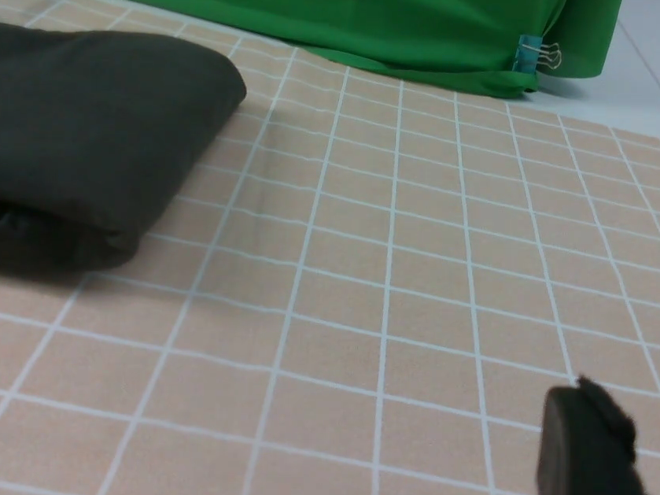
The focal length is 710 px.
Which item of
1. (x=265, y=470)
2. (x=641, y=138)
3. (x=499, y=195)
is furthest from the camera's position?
(x=641, y=138)

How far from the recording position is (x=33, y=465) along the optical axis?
0.862 ft

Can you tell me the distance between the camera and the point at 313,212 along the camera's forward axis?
0.428 m

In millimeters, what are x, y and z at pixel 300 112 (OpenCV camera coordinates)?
(-22, -101, 536)

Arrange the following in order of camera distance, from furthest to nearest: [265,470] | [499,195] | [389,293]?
1. [499,195]
2. [389,293]
3. [265,470]

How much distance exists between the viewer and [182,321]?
0.334 meters

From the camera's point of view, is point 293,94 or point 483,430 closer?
point 483,430

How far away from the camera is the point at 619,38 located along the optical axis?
2.891ft

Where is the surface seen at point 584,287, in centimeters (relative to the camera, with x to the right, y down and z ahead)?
(15.0, 2.4, 41.2)

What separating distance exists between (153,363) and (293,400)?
6.2cm

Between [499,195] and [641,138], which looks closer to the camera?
[499,195]

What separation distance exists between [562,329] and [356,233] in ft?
0.421

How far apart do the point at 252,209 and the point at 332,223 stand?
0.047 m

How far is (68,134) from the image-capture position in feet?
1.190

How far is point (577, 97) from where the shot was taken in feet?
2.208

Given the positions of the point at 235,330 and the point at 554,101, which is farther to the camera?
the point at 554,101

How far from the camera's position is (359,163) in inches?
19.20

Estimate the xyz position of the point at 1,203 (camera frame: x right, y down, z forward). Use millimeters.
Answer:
(-143, -19, 325)

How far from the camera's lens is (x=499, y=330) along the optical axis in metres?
0.367

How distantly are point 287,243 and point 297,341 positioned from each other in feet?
0.255

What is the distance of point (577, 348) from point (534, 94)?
0.360 metres

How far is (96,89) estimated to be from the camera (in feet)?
1.356

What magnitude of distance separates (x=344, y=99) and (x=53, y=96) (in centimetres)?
23.4
